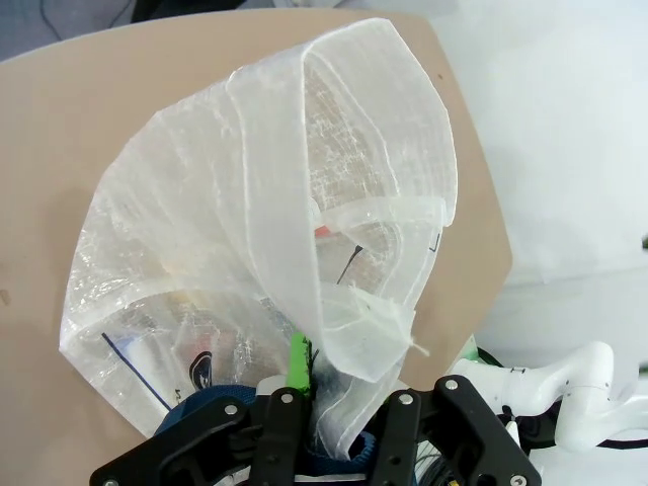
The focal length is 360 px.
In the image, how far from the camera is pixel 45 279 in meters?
0.23

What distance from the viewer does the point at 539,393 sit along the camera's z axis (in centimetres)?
67.3

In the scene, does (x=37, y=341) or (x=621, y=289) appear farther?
(x=621, y=289)

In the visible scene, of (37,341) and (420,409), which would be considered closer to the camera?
(420,409)

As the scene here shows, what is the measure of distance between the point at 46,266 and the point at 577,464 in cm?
202.8

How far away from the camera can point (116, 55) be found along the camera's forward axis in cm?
26.7

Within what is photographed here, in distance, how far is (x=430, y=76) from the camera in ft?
1.96

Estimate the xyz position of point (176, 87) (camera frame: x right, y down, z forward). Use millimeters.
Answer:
(-152, -172, 310)

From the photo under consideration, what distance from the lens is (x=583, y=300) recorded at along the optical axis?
1263 mm

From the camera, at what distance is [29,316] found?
0.697 feet

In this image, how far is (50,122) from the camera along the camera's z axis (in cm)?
22.8

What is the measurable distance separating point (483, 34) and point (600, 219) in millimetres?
777

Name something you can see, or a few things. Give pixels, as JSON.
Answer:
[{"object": "open shopping bag", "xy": [253, 222]}]

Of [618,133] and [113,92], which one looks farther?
[618,133]

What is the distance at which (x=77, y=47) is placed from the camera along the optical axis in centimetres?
23.9

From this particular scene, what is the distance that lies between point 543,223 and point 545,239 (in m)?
0.07

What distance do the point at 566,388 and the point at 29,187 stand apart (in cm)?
91.3

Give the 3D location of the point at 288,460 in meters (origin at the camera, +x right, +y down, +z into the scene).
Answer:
(-0.011, 0.048, 0.080)
